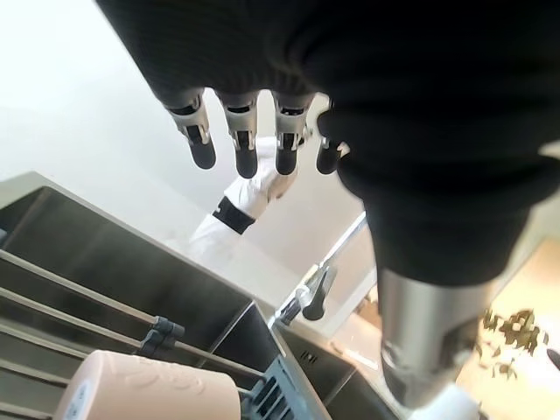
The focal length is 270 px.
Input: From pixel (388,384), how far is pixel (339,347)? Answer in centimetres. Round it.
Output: approximately 62 centimetres
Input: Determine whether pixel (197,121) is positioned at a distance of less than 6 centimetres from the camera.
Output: no
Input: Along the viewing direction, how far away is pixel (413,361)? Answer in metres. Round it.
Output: approximately 0.10 metres
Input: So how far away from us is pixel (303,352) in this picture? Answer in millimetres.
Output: approximately 568 millimetres
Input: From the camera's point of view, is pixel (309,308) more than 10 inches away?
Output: yes
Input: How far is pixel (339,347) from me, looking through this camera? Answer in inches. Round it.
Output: approximately 27 inches
